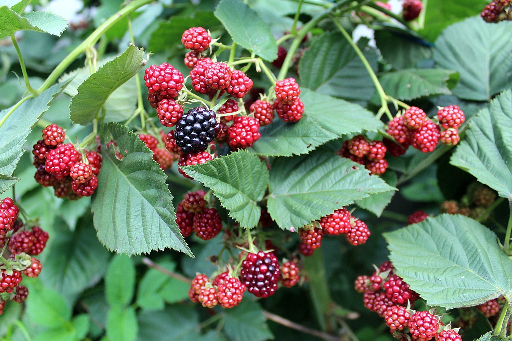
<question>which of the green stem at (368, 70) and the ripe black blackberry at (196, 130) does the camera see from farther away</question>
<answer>the green stem</answer>
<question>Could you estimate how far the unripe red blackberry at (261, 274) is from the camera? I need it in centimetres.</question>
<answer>about 22.2 centimetres</answer>
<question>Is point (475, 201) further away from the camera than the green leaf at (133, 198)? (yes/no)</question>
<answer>yes</answer>
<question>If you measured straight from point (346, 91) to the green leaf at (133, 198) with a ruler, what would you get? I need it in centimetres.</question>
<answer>about 14.7 centimetres</answer>
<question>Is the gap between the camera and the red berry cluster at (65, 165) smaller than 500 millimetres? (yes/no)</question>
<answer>yes</answer>
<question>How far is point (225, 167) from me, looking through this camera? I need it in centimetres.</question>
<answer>about 21.5 centimetres</answer>
